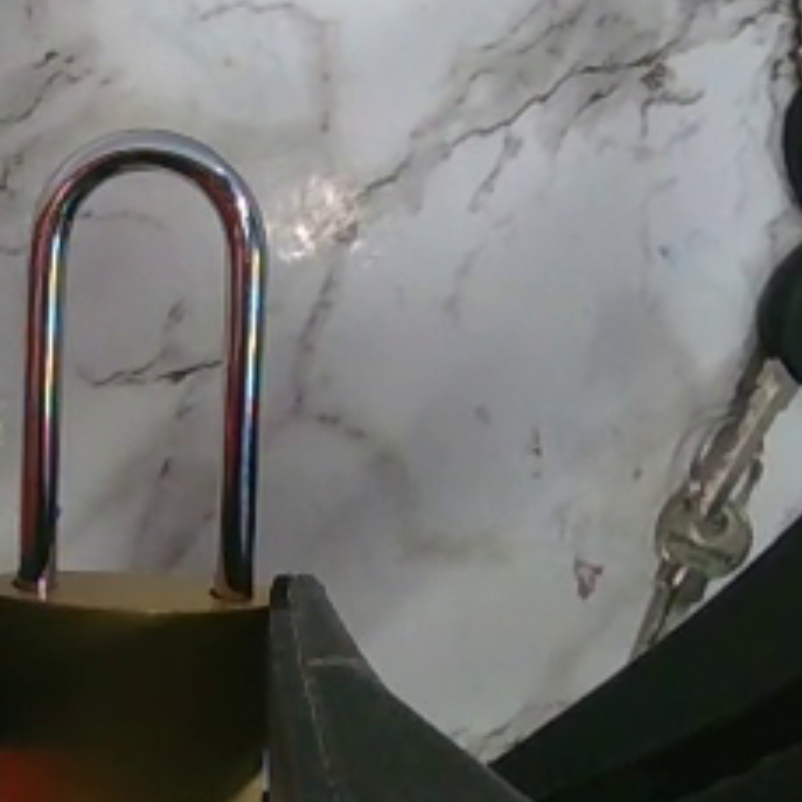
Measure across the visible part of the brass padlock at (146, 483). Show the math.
Physical span ≈ 2.4 cm
Edge pixels: (22, 483), (257, 483)
Apparent span = 257 - 22 = 235 px
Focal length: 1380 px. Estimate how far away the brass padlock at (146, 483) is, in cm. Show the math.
Depth = focal length · physical span / apparent span = 1380 · 2.4 / 235 = 14.1 cm
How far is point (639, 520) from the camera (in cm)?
27.2
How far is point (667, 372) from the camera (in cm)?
26.8
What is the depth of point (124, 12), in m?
0.21
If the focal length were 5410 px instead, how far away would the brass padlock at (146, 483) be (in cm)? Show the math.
Depth = focal length · physical span / apparent span = 5410 · 2.4 / 235 = 55.3 cm
